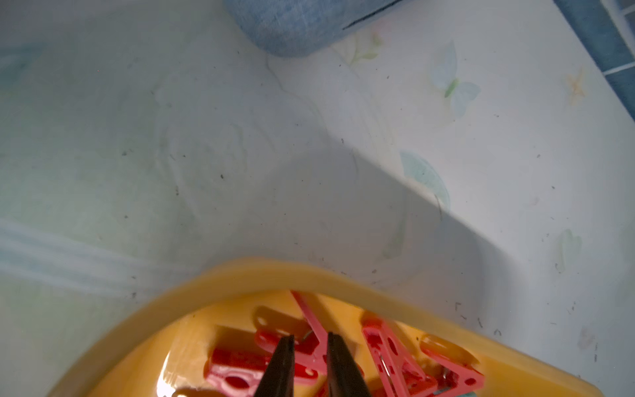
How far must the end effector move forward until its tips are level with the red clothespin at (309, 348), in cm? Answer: 1.3 cm.
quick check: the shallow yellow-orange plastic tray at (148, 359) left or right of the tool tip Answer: Left.
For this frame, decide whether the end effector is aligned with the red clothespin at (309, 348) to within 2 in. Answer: Yes.
